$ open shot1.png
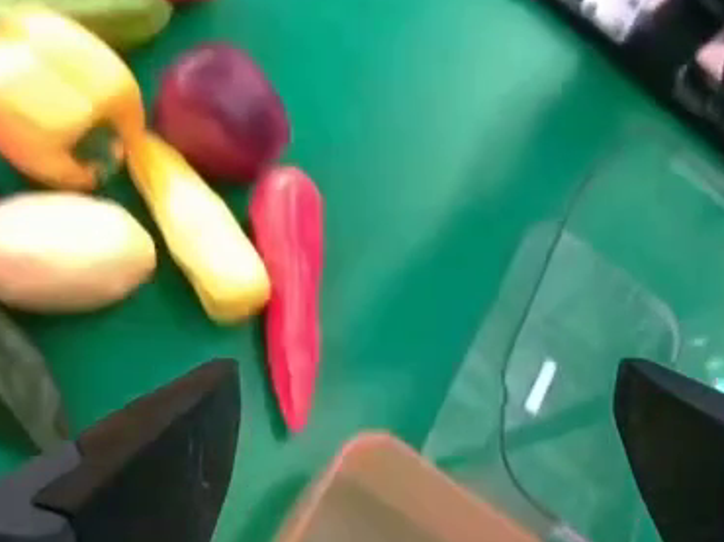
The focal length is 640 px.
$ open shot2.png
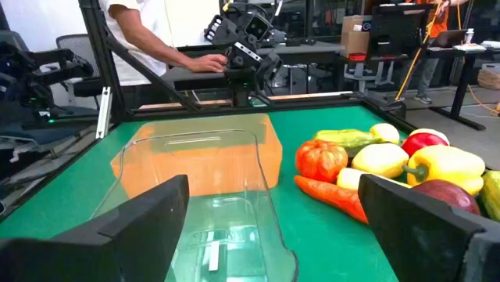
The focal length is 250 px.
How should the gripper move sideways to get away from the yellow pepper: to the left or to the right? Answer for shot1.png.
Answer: Right.
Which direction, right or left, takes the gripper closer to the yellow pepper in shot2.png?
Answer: Right.
